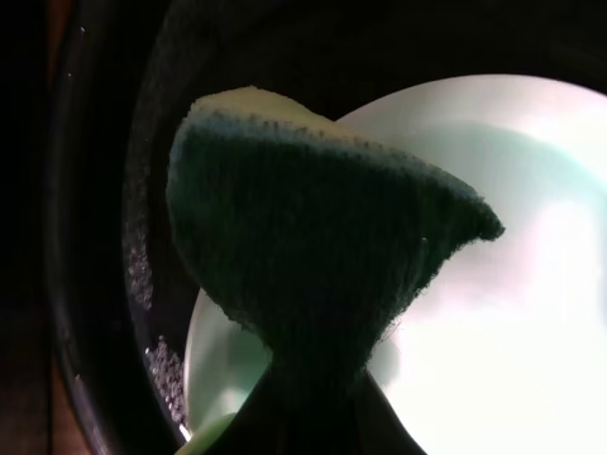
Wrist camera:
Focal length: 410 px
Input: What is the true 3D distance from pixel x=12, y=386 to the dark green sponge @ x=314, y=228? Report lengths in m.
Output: 0.134 m.
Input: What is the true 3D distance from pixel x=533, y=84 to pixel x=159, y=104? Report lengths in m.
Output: 0.122 m.
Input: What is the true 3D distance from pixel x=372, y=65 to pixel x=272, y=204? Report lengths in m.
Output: 0.084 m.
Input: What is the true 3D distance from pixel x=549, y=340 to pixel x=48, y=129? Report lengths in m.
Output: 0.180 m.
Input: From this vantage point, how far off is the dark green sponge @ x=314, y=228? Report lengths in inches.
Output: 2.9 in.
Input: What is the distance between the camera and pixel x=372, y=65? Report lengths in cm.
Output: 13.5 cm.
